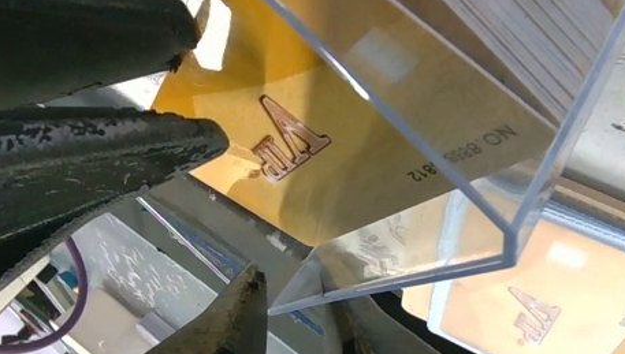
(1) Distance from the surface at x=421, y=156 to the surface at x=105, y=22, in cm?
Solution: about 5.4 cm
(2) Which is closer to the camera if you compare the surface at x=177, y=289 and the surface at x=595, y=320?
Solution: the surface at x=595, y=320
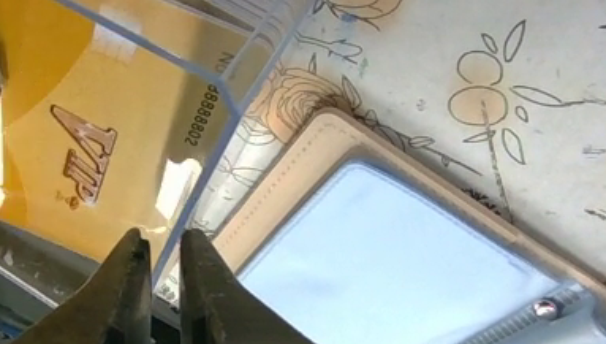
(3) Distance from the surface at x=296, y=333 to the surface at x=92, y=221, in cm?
Solution: about 8.2 cm
(4) Which is closer to the camera if you compare the surface at x=276, y=45 and the surface at x=296, y=333?
Solution: the surface at x=296, y=333
